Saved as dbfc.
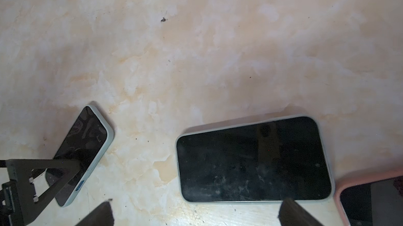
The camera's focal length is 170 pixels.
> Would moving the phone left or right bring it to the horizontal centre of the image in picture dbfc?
Left.
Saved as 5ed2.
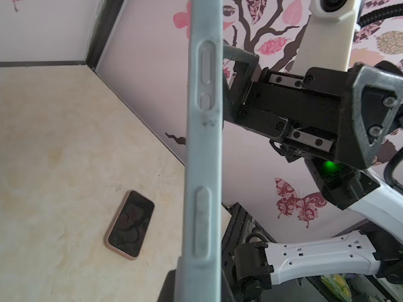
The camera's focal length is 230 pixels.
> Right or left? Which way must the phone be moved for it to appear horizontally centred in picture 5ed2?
Right.
